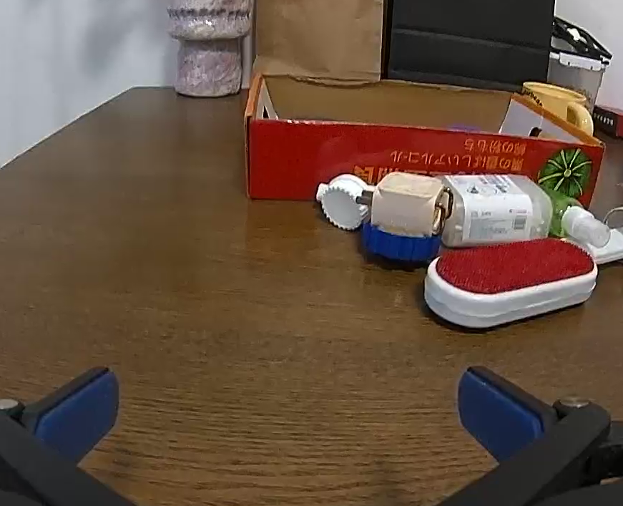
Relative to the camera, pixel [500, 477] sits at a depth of 0.07 meters.
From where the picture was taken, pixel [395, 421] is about 0.23 meters away.
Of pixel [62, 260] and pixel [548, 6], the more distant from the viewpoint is pixel [548, 6].
